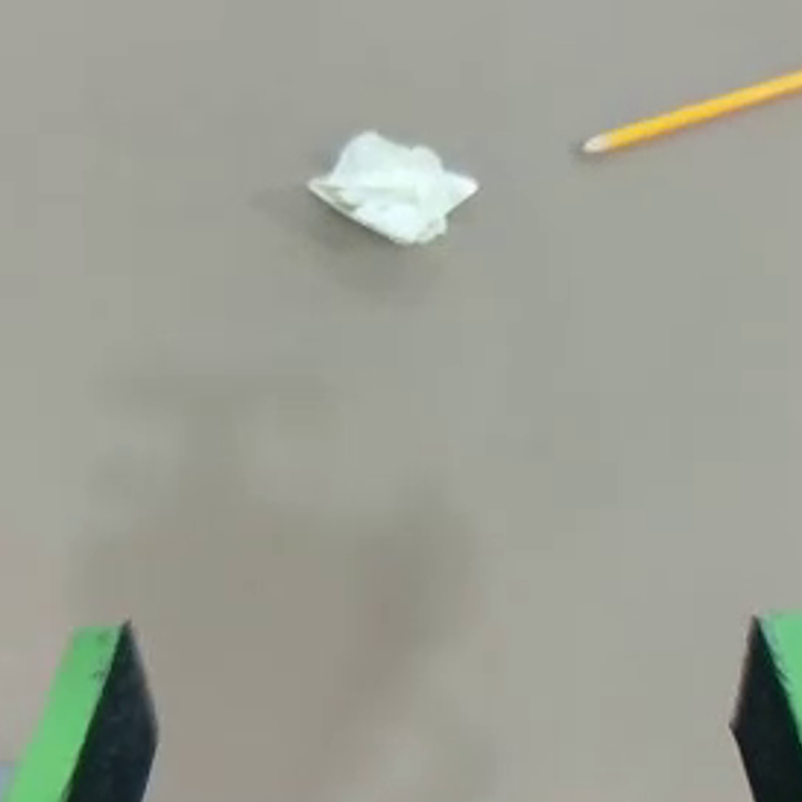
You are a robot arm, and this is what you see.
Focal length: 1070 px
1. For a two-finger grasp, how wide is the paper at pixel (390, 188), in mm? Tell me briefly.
56 millimetres wide.
